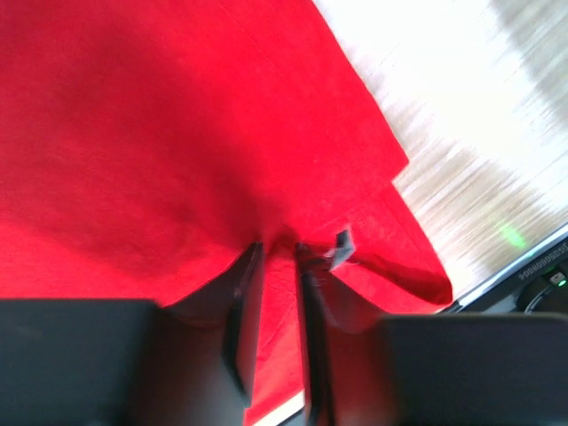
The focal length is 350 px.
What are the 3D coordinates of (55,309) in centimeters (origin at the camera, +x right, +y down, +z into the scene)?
(-2.3, 1.0, 3.5)

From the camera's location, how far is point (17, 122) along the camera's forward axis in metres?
0.10

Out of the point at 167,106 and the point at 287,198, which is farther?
the point at 287,198

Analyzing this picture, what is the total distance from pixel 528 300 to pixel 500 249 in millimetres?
52

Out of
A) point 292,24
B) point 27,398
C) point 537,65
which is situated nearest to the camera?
point 27,398

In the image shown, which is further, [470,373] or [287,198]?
[287,198]

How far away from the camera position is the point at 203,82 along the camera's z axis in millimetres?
107

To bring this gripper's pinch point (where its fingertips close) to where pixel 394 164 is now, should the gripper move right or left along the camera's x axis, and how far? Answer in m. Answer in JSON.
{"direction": "right", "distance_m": 0.048}

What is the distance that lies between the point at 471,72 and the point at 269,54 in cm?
7.8

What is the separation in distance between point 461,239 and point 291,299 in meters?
0.10

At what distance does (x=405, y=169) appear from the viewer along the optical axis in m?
0.15

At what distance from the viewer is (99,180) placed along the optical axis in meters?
0.12

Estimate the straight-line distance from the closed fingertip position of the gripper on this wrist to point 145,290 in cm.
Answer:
6.2

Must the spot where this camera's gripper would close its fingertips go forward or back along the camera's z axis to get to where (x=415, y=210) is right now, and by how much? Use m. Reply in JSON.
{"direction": "forward", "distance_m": 0.021}

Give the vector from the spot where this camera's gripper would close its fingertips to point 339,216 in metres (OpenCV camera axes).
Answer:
(0.027, -0.016, 0.003)

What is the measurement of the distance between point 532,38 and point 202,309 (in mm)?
146

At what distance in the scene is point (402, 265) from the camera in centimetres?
18.1

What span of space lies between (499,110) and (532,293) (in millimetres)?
150

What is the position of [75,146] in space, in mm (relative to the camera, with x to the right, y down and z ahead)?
(-66, -21, 109)

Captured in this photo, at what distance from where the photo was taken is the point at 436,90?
129 millimetres

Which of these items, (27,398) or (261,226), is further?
(261,226)

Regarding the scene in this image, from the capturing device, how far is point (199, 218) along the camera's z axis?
13.7cm

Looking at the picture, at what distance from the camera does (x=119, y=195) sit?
0.12 meters

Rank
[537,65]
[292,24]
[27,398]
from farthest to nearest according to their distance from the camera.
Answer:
[537,65], [292,24], [27,398]

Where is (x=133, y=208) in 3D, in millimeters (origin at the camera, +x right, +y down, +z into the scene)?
(-56, -2, 127)

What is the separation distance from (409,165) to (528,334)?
0.410ft

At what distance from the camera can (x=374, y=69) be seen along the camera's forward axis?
0.12 metres
